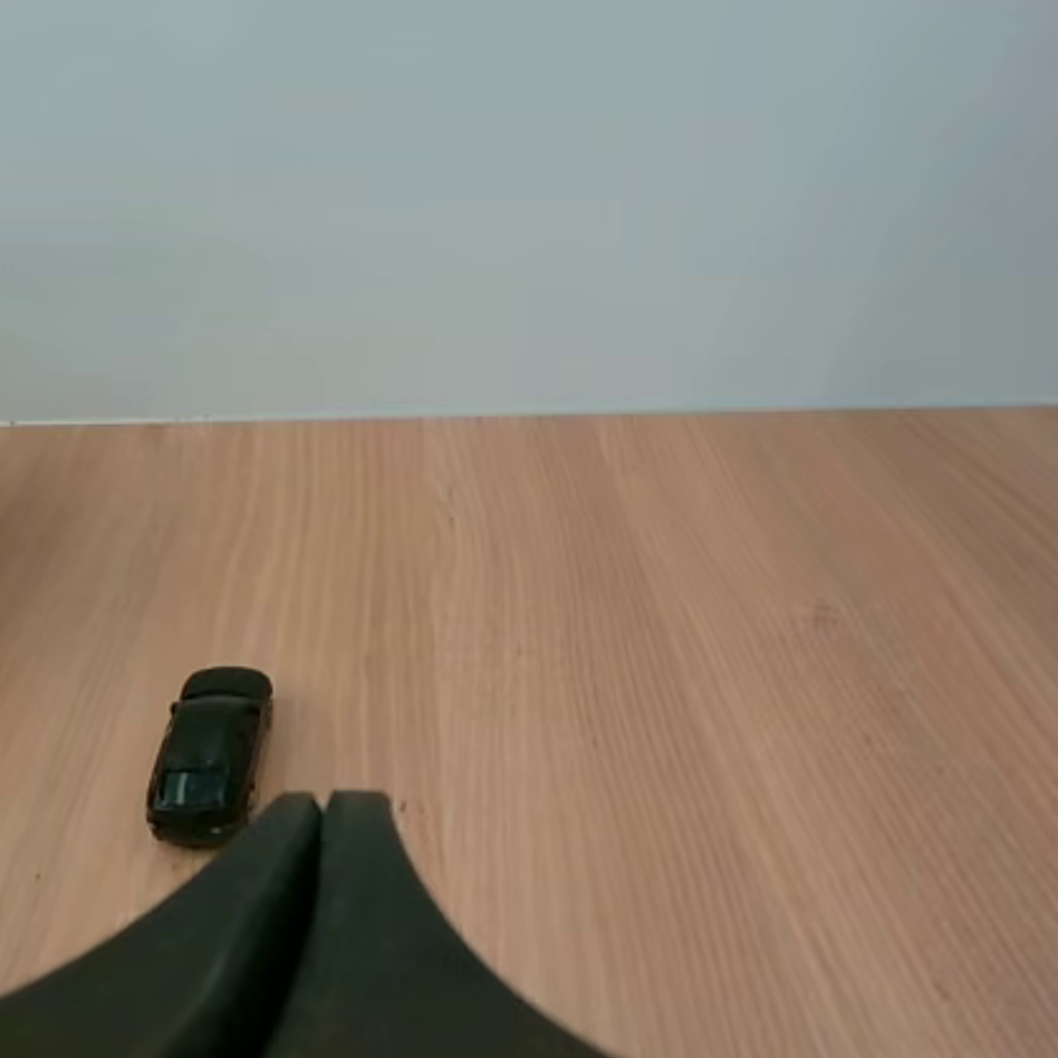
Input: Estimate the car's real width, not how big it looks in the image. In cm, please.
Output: 2.7 centimetres
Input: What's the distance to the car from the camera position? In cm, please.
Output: 27.2 centimetres
